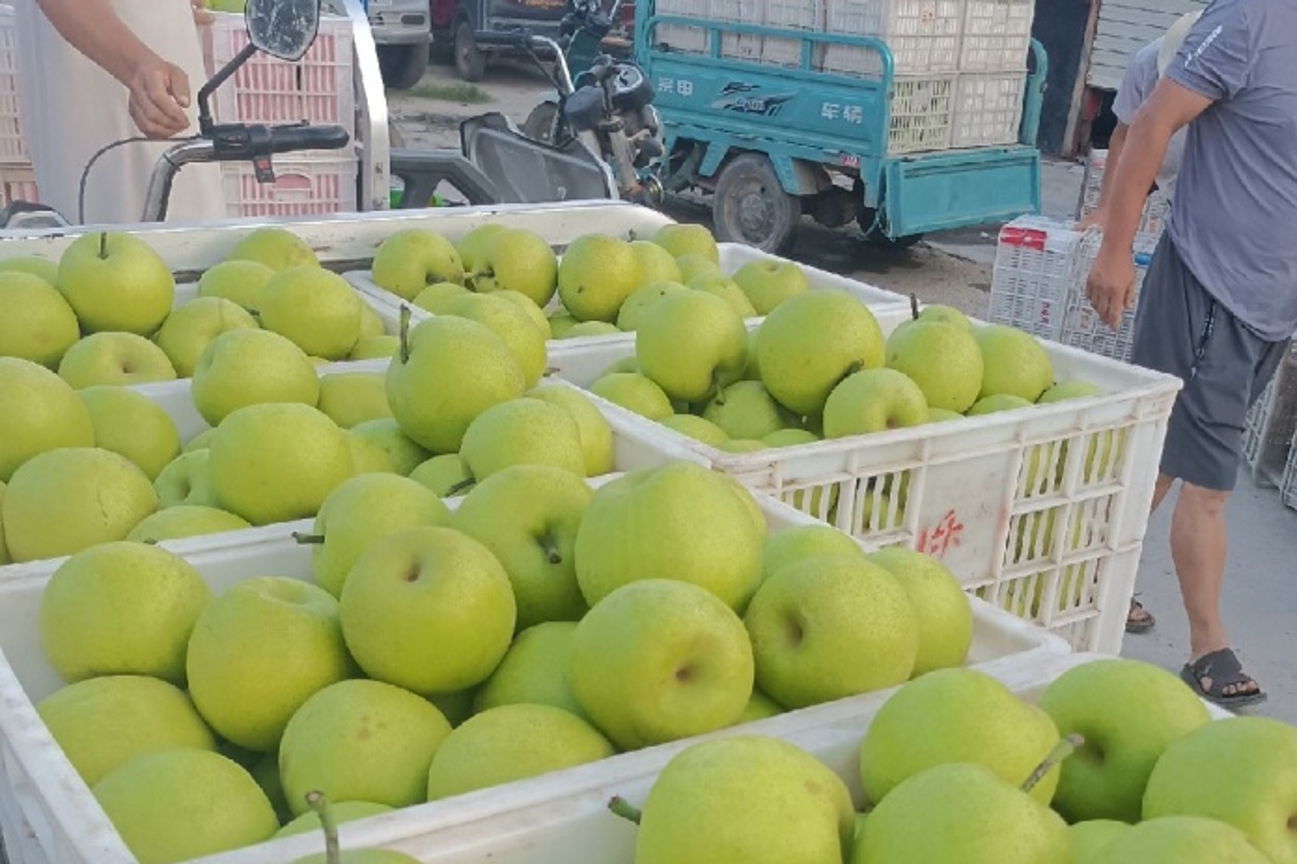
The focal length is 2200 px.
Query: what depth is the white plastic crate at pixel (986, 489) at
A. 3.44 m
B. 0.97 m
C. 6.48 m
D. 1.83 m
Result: D.
